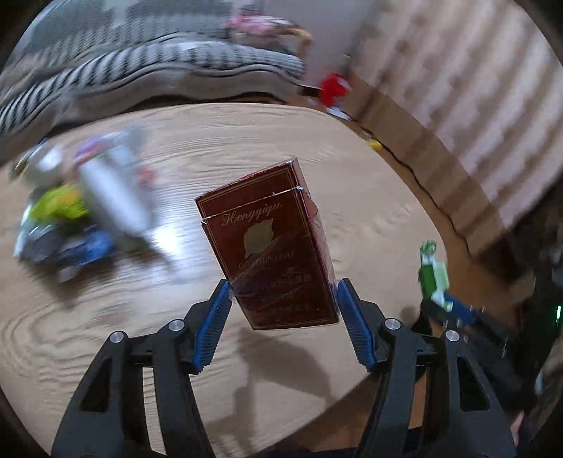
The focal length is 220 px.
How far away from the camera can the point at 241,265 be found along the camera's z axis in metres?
0.107

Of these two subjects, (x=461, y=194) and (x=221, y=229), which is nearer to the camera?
(x=221, y=229)

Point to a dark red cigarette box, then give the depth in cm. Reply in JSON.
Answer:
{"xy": [269, 247], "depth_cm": 10.1}

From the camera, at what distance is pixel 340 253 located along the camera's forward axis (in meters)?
0.266

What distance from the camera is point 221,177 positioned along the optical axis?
0.905ft

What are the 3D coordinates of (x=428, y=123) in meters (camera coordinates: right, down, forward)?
(1.170, -0.842, 1.285)

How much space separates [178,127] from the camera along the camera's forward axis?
12.34 inches

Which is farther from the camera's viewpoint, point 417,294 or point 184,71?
point 184,71

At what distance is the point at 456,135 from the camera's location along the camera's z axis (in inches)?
44.33

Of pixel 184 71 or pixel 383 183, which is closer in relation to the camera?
pixel 383 183

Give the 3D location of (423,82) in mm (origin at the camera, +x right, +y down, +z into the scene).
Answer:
(1126, -1159, 1148)

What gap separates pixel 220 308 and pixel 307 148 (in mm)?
357

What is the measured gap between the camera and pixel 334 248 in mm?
267

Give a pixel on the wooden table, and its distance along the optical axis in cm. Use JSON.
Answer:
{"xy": [351, 175], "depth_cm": 38.1}

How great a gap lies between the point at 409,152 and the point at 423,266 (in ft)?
5.785

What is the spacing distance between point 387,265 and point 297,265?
234mm

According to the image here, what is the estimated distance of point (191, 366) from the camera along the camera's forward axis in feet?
0.188

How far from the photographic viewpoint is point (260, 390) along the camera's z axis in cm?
14.9

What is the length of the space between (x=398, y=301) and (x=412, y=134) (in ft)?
5.711
